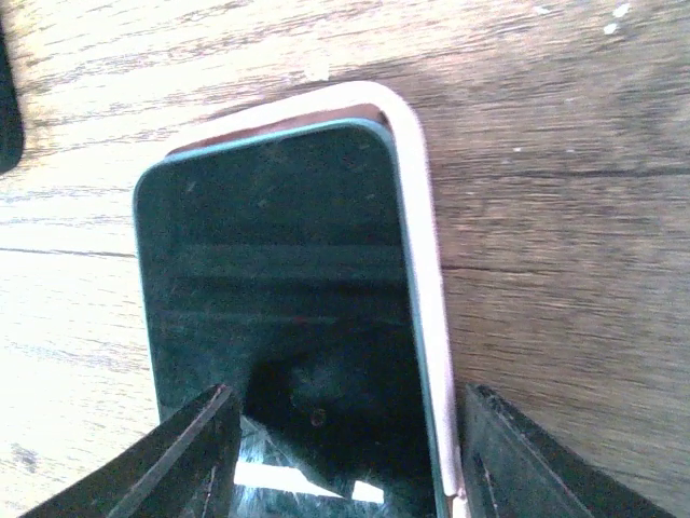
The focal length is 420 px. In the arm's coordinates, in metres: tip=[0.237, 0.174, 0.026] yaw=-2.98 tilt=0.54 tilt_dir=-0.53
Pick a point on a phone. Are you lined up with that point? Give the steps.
Phone: pixel (293, 283)
Where the gripper would land: (355, 405)
Offset right in the image ≈ -0.016 m
Offset up in the image ≈ 0.028 m
Image right, in the arm's axes = (cos(yaw), sin(yaw)) = (cos(-2.98), sin(-2.98)) = (-0.987, -0.161)
Image up, in the arm's axes = (-sin(yaw), cos(yaw)) = (0.161, -0.987)
Move = offset right × image right + offset up × image up = -0.016 × (-0.987, -0.161) + 0.028 × (0.161, -0.987) = (0.020, -0.025) m
Goal = tip + move = (0.237, 0.174) + (0.020, -0.025) = (0.257, 0.149) m
Length of the move = √(0.020² + (-0.025)²) = 0.032 m
Lined up (within 0.02 m)? 0.032 ≥ 0.02, so no
